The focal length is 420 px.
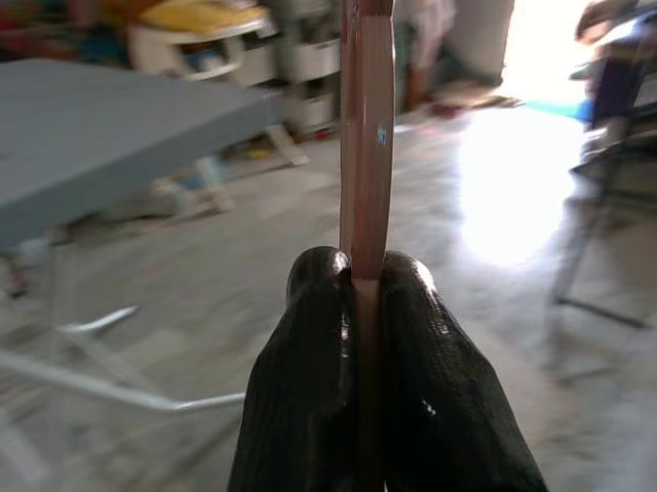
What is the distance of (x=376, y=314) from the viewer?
0.077m

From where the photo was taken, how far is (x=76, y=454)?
0.897 m

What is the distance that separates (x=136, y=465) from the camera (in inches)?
34.69

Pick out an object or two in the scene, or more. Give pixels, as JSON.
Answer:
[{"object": "pink hanger", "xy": [365, 153]}]

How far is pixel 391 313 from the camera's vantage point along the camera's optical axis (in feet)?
0.235

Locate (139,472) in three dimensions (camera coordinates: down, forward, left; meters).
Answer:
(0.476, 0.870, 0.405)

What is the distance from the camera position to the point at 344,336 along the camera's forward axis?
0.065 meters

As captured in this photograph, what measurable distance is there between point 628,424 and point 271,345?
1.107 m

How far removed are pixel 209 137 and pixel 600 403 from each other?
98.4 cm

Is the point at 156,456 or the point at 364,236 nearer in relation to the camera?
the point at 364,236

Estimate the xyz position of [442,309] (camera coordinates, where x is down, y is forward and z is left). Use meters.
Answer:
(0.011, 0.072, -0.019)

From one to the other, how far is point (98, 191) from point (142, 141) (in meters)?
0.082

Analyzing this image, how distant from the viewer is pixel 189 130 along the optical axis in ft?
1.669

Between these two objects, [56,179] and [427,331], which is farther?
[56,179]

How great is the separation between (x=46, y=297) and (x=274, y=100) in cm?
50.3

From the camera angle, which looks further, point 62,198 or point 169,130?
point 169,130

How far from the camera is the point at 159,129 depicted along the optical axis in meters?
0.509

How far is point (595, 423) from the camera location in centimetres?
89.4
